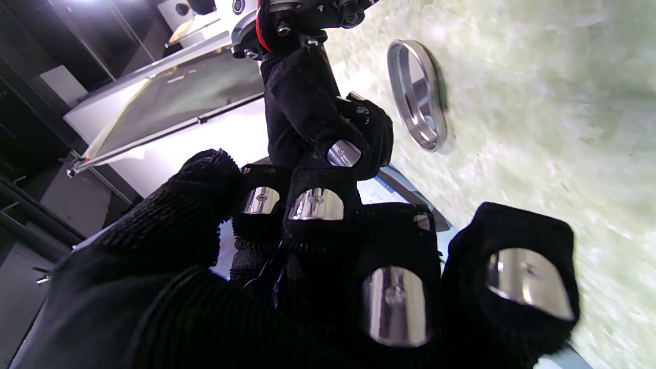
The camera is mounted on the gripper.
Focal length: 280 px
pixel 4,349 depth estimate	161 cm
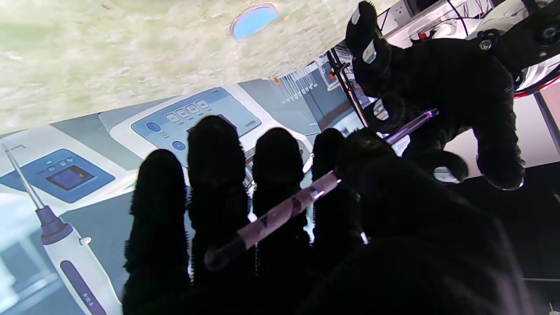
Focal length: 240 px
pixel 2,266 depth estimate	35 cm
